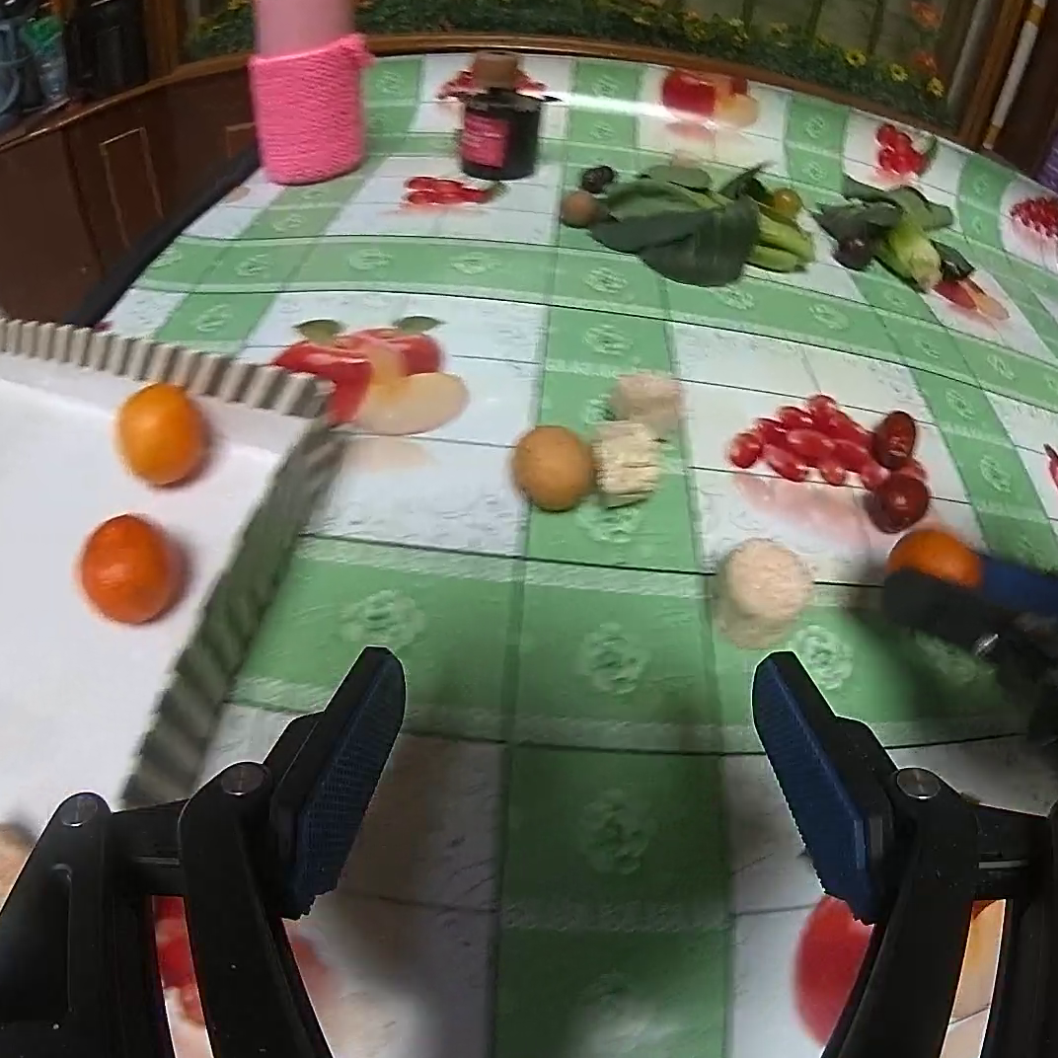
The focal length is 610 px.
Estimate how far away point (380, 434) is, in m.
0.215
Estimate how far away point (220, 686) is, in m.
0.139
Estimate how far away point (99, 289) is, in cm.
25.0
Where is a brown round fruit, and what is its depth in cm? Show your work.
Position in the image: (554, 468)
Endpoints: (523, 437), (583, 497)
Size in pixels = √((583 - 523)² + (497 - 437)²) = 85 px
True size ≈ 2.7 cm
Depth = focal length × true size / size in pixels = 610 × 2.7 / 85 = 19.4 cm
